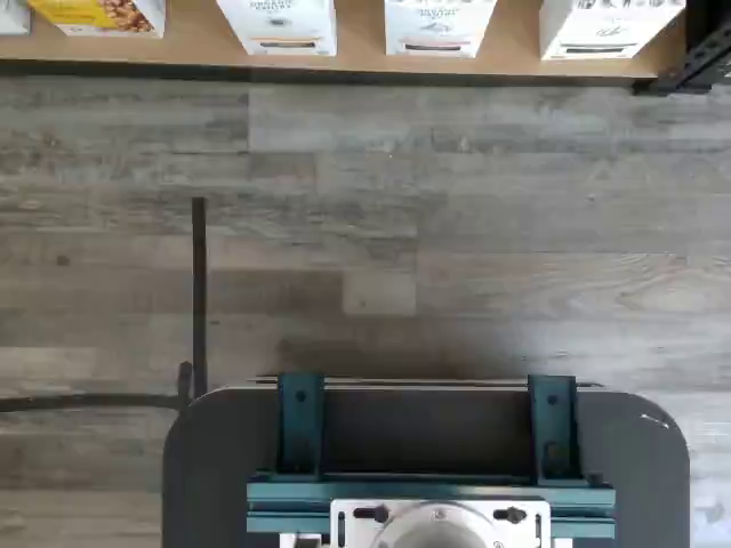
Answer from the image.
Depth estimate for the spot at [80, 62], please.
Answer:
about 946 mm
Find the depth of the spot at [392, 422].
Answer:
about 663 mm
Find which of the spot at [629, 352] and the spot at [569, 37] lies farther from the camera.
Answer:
the spot at [629, 352]
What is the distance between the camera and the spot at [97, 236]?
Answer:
about 1005 mm
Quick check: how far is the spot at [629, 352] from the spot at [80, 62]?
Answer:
about 864 mm
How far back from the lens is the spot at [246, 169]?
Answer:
about 999 mm
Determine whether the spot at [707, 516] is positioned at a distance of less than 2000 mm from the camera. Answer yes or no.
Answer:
yes
